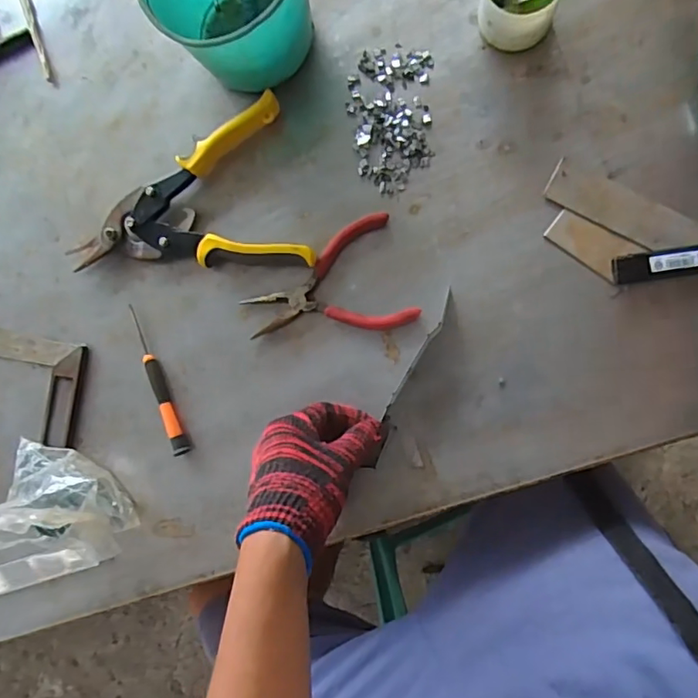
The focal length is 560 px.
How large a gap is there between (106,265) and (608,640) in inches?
20.71

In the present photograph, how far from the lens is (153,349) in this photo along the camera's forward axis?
51.9cm

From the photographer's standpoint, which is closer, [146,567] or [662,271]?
[662,271]

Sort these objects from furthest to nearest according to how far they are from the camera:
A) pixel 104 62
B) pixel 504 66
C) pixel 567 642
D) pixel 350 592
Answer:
pixel 350 592
pixel 104 62
pixel 504 66
pixel 567 642

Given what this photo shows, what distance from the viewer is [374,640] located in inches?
20.77

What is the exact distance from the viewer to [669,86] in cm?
47.5

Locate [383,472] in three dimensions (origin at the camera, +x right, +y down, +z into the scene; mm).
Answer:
(30, 107, 484)

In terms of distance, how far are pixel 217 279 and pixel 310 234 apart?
0.316ft

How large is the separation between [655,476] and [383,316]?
97.0 centimetres

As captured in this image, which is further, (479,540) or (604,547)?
(479,540)

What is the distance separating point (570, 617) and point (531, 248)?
30.3cm

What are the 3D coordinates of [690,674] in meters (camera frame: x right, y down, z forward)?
(0.236, 0.225, 0.386)

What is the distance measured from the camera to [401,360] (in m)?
0.490

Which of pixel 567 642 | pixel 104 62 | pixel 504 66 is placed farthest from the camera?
pixel 104 62

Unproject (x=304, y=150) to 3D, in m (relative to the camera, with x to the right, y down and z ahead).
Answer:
(-0.041, -0.182, 0.512)

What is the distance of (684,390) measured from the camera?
0.465 m

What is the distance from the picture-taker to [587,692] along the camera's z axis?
39.8 centimetres

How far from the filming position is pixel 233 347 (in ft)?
1.680

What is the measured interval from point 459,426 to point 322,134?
289 mm

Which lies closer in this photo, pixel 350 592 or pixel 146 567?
pixel 146 567

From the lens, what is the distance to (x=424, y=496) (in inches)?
19.00

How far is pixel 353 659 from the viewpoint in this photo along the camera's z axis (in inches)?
20.52

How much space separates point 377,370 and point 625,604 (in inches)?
10.53
